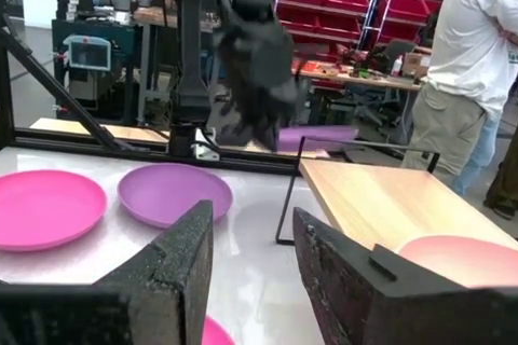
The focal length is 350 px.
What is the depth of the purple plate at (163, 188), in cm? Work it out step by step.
Actual size ≈ 19.0 cm
Opposite edges: (119, 196), (232, 196)
Size in the image = 232 - 119 = 113 px
Depth = focal length × actual size / size in the image = 350 × 19.0 / 113 = 58.8 cm
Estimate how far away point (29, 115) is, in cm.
268.3
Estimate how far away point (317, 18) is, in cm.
394.5
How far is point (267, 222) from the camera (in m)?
0.591
